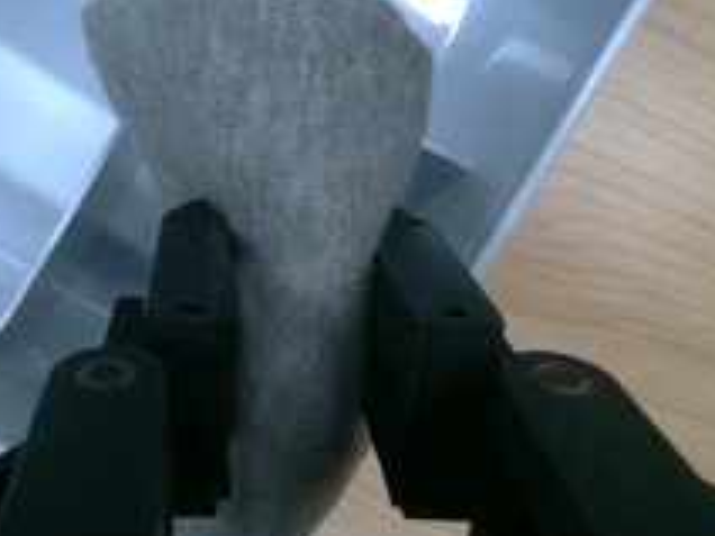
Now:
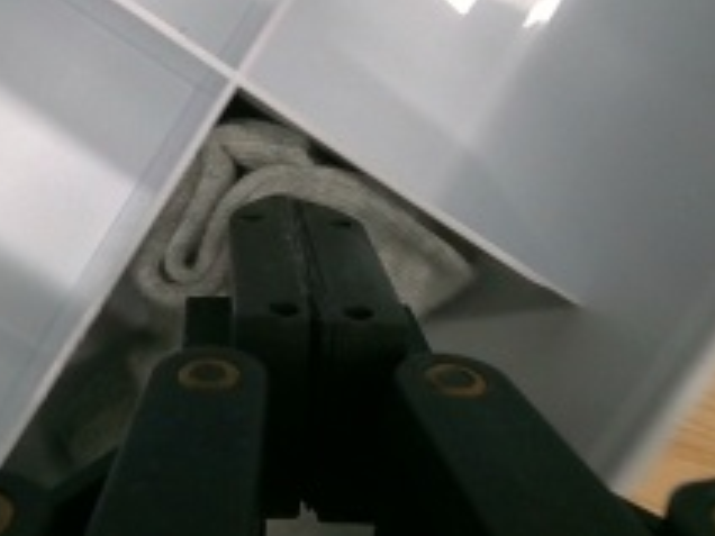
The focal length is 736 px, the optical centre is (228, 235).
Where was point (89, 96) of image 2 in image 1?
hidden
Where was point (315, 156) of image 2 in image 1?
hidden
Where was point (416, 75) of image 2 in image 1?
hidden
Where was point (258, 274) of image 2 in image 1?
on the gripper
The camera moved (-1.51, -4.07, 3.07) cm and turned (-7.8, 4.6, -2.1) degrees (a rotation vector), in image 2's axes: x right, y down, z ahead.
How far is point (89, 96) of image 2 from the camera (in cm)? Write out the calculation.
Match in image 1: hidden, so can't triangulate
Estimated depth ≈ 14.8 cm
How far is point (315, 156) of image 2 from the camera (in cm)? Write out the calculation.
Match in image 1: hidden, so can't triangulate
Estimated depth ≈ 14.0 cm
